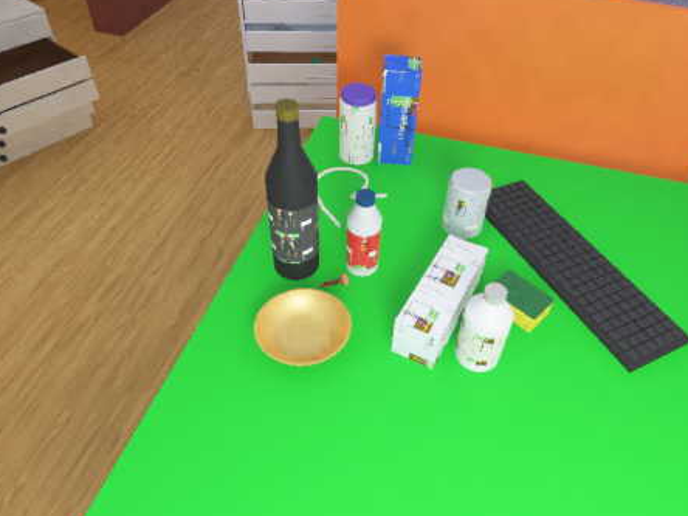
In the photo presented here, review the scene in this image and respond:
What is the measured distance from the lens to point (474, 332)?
2.498 ft

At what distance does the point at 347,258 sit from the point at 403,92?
0.344 metres

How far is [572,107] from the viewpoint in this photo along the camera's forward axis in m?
1.258

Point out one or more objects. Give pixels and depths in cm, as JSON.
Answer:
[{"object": "jar", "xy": [357, 123], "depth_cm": 108.1}, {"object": "bottle", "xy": [363, 234], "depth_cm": 87.7}, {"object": "can", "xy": [467, 202], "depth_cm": 94.5}, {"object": "box", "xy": [399, 109], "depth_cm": 107.3}]

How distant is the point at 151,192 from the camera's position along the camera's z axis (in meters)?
2.226

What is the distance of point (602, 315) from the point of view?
34.34 inches

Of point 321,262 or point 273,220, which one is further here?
point 321,262

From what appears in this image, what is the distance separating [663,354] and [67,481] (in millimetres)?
1377

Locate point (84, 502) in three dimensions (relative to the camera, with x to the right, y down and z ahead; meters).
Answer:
(-0.618, 0.586, 1.414)

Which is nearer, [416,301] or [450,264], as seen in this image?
[416,301]

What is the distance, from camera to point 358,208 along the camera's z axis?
2.825 ft

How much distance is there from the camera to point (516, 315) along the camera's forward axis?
0.864 metres

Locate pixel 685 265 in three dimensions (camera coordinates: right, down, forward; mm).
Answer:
(612, 14, 972)

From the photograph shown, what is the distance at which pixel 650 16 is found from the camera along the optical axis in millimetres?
1082

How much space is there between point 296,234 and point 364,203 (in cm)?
11.3

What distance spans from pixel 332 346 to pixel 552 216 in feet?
1.636

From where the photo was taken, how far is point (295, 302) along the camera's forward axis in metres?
0.881
